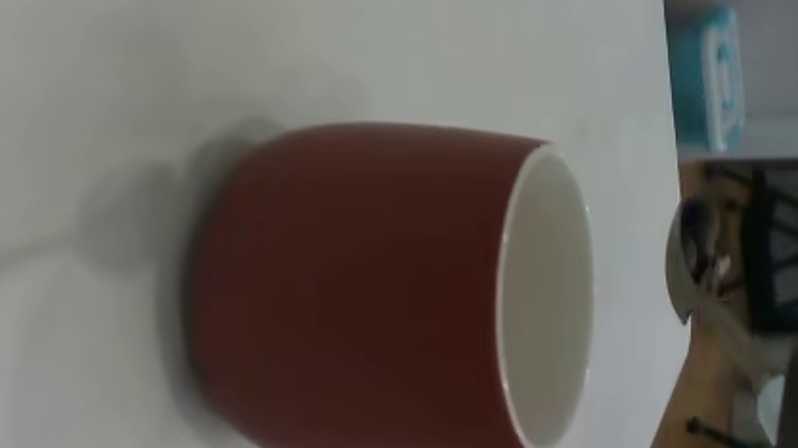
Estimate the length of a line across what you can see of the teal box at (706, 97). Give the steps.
Physical size: about 18.8 cm
Endpoints: (700, 7), (711, 154)
Size in the image = sqrt((711 - 700)^2 + (154 - 7)^2) = 147 px
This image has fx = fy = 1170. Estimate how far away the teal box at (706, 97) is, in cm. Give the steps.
Distance from the camera = focal length * physical size / size in the image = 1170 * 18.8 / 147 = 149.6 cm
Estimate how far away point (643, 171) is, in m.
0.74
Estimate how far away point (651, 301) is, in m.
0.76
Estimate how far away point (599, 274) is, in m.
0.65
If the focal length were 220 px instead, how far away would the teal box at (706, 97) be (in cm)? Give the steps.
Distance from the camera = focal length * physical size / size in the image = 220 * 18.8 / 147 = 28.1 cm
